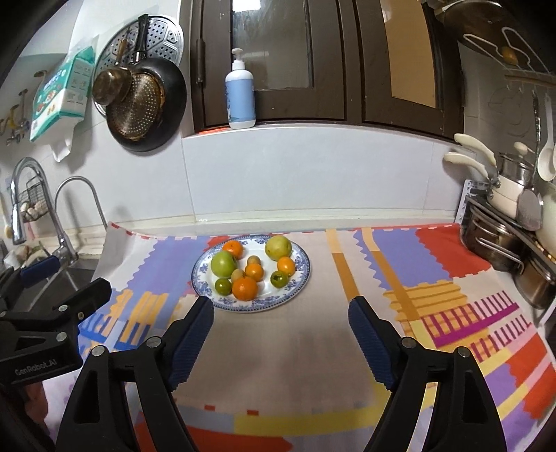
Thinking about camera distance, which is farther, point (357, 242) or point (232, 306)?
point (357, 242)

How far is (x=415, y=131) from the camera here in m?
0.422

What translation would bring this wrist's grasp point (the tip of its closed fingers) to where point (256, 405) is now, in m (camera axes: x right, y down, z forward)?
(-0.028, 0.144, 0.050)

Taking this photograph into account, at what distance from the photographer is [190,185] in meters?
0.442

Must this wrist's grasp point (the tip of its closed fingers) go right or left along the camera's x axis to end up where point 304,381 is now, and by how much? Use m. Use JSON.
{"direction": "right", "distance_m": 0.026}

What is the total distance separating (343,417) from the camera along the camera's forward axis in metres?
0.160

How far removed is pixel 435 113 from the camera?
0.388 metres

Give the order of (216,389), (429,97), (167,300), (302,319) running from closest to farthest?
(216,389) < (302,319) < (167,300) < (429,97)

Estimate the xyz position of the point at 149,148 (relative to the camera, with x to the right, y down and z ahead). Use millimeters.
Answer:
(-291, -202, 379)

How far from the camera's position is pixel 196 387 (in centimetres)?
19.4

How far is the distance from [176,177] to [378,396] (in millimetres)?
536

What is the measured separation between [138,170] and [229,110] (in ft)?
0.857

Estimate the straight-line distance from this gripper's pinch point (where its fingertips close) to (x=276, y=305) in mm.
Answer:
179

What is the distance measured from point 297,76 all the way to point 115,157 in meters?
0.482

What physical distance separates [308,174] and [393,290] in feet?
0.928

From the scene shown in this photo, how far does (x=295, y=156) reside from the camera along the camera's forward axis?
1.354 ft

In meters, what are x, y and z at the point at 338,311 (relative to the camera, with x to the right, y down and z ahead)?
(0.085, 0.107, 0.295)

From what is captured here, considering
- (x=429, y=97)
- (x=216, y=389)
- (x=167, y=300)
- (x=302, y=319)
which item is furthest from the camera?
(x=429, y=97)

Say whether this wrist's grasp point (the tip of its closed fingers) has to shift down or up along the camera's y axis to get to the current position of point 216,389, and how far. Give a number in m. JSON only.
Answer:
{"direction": "down", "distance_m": 0.137}

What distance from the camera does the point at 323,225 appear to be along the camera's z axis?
18.72 inches

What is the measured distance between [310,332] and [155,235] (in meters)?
0.447

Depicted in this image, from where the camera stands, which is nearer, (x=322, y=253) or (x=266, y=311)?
(x=266, y=311)

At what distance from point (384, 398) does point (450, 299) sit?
22.6cm

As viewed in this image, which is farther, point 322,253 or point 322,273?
point 322,253

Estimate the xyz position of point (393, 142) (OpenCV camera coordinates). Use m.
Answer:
(0.244, -0.211, 0.386)

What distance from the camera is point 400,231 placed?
464mm

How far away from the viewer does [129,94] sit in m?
0.279
